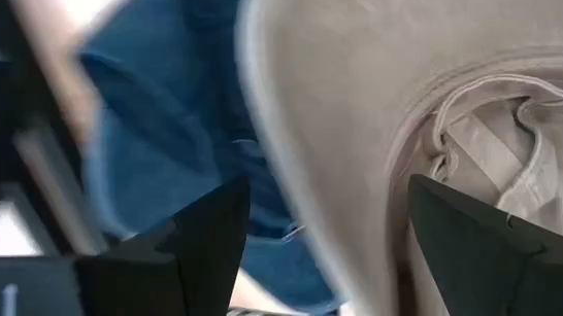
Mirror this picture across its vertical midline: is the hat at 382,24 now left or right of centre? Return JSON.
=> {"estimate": "left"}
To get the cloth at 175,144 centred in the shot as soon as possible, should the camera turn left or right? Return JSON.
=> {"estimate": "left"}
